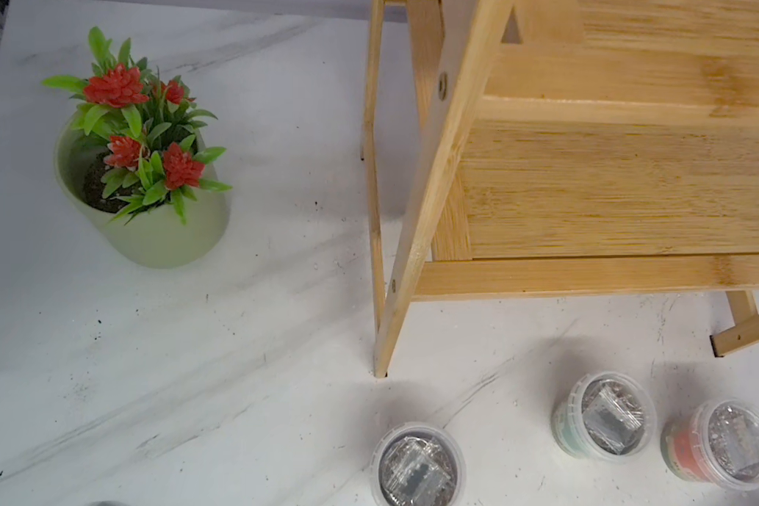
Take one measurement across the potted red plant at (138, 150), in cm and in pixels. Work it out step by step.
Physical size ≈ 12.3 cm
Opposite edges: (78, 207), (193, 99)
Size in pixels = √((193 − 78)² + (207 − 99)²) = 158 px
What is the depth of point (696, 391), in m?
0.48
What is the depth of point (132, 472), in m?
0.38
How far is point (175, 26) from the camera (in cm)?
51.6
